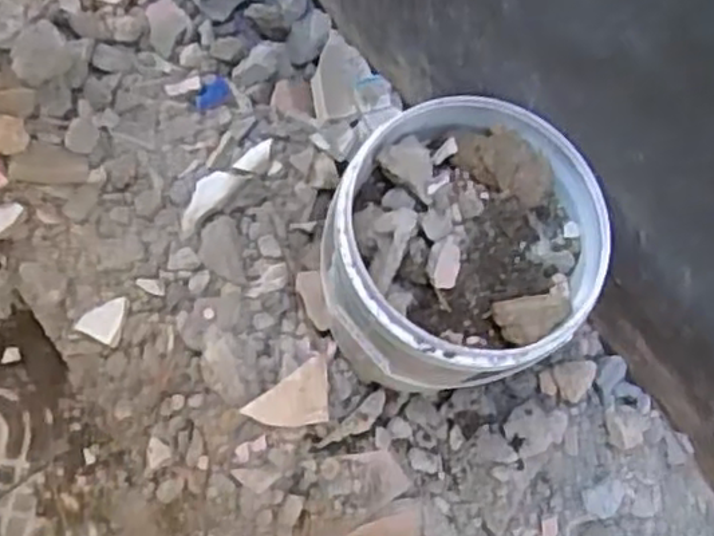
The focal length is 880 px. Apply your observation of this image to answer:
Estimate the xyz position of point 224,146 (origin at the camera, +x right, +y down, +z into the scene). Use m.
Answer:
(-0.200, -0.183, 1.360)

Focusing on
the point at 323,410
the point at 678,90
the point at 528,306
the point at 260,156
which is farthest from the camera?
the point at 260,156

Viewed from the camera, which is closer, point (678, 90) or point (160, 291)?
point (678, 90)

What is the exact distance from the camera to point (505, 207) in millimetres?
1001

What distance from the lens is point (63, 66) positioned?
52.73 inches

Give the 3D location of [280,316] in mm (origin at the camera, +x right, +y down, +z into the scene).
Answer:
(-107, 69, 1247)

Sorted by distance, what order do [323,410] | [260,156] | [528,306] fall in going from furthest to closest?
[260,156] → [323,410] → [528,306]

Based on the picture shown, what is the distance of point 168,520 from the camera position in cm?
118.8

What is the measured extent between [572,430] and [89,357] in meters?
0.70

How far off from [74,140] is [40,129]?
0.156 ft

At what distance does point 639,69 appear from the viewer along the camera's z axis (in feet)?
2.67

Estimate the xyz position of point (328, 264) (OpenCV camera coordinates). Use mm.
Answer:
(-37, -4, 1193)

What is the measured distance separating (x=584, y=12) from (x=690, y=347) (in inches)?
17.59

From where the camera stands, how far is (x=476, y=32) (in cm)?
104.0

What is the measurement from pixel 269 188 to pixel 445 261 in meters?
0.42

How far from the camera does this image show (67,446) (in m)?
1.25

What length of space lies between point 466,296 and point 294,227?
14.85 inches

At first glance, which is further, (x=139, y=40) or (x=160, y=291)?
(x=139, y=40)

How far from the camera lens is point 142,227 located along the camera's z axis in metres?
1.30

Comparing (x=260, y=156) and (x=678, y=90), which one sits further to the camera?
(x=260, y=156)

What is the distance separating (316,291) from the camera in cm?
125.9

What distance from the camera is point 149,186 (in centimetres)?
133.4

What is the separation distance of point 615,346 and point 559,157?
345 millimetres
